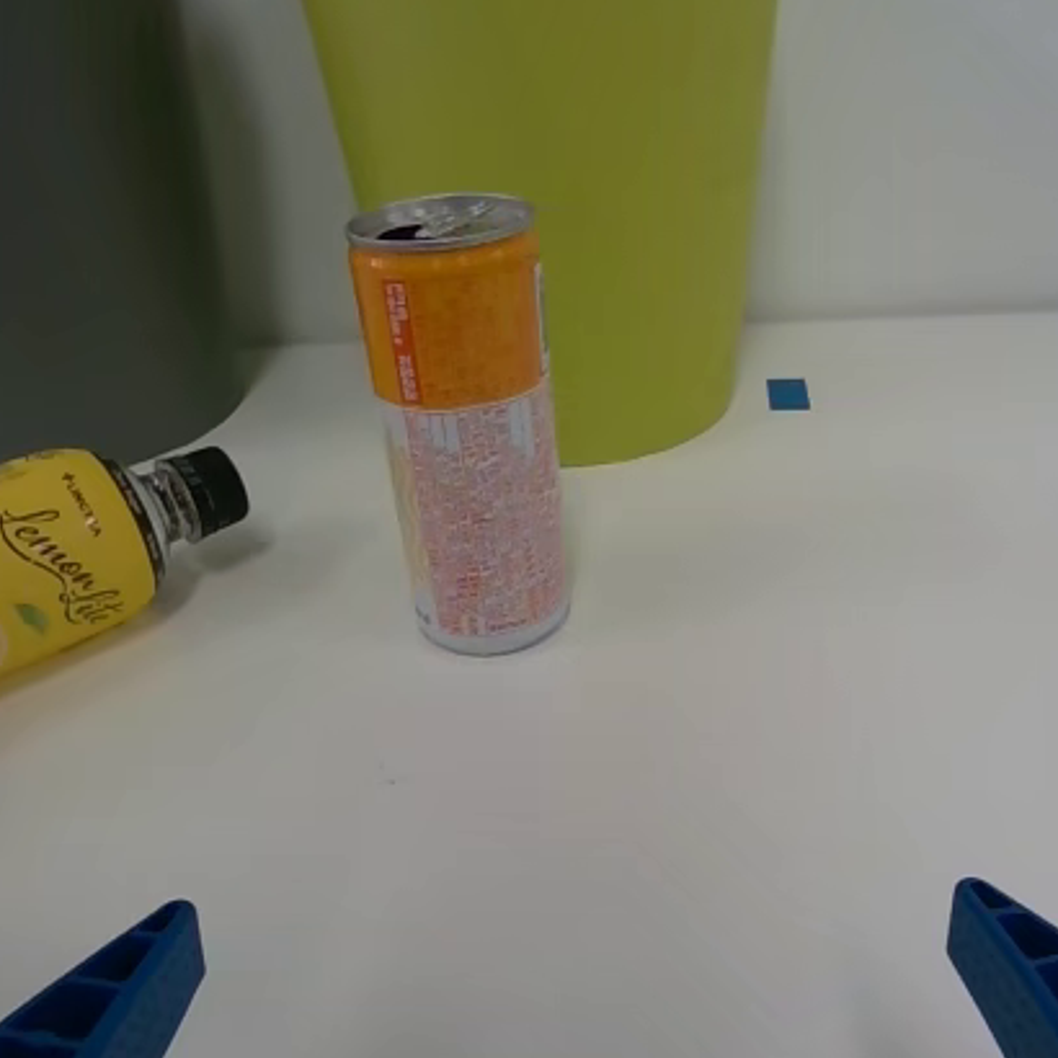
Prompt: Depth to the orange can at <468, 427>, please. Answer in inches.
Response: Maybe 11.1 inches.

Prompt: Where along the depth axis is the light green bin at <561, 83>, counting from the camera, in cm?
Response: Estimated at 34.5 centimeters.

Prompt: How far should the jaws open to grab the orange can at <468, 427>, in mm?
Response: 50 millimeters, roughly.

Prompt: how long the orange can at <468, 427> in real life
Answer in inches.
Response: About 5.4 inches.

